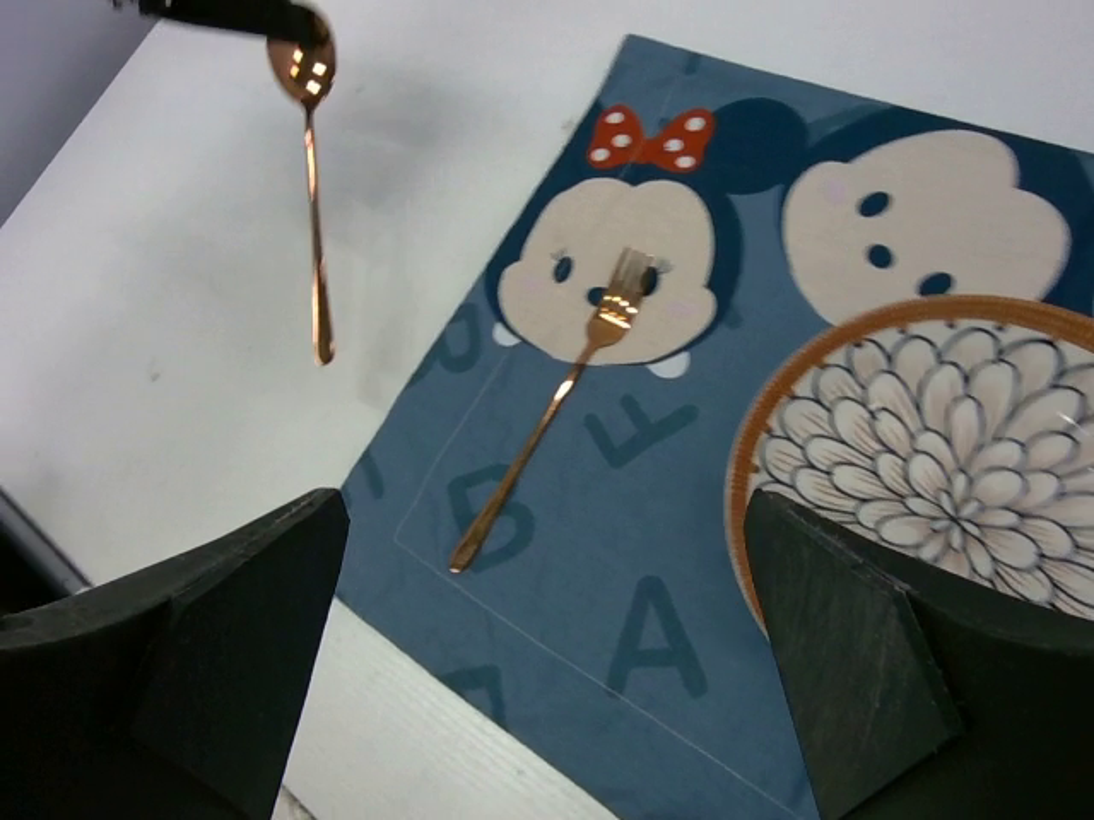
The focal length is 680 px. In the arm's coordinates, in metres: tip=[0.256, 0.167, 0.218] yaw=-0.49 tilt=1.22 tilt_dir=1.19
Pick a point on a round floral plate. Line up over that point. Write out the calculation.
Round floral plate: at (932, 429)
Going straight down, the gripper lands at: (669, 588)
Offset right in the picture ≈ 0.131 m
Offset up in the picture ≈ 0.070 m
Picture right, in the arm's axes = (cos(yaw), sin(yaw)) = (cos(-0.49), sin(-0.49)) = (0.882, -0.471)
Picture up, in the arm's axes = (-sin(yaw), cos(yaw)) = (0.471, 0.882)
Move = offset right × picture right + offset up × picture up = 0.131 × (0.882, -0.471) + 0.070 × (0.471, 0.882) = (0.149, 0.000) m
Goal = tip + move = (0.256, 0.167) + (0.149, 0.000) = (0.405, 0.167) m
Length of the move = √(0.149² + 0.000²) = 0.149 m
Lined up before the move (within 0.02 m)? 0.149 ≥ 0.02, so no
